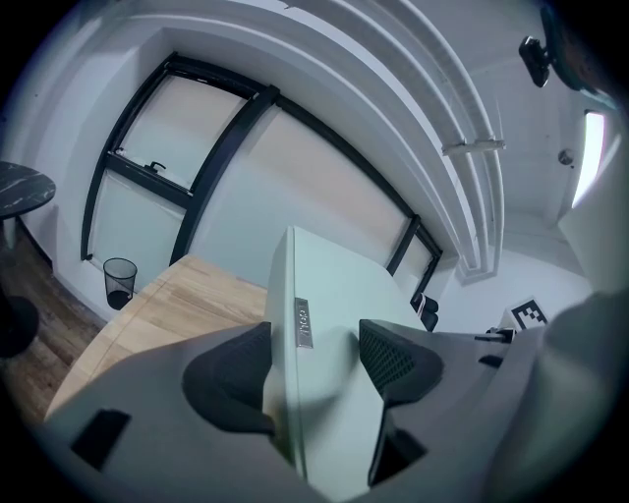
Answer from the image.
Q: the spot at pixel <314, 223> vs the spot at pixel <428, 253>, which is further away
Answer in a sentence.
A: I think the spot at pixel <428, 253>.
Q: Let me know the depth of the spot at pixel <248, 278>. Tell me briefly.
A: 94.4 cm, roughly.
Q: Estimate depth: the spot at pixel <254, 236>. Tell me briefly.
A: Depth: 89.5 cm.
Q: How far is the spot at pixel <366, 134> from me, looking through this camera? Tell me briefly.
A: 73.2 cm or so.
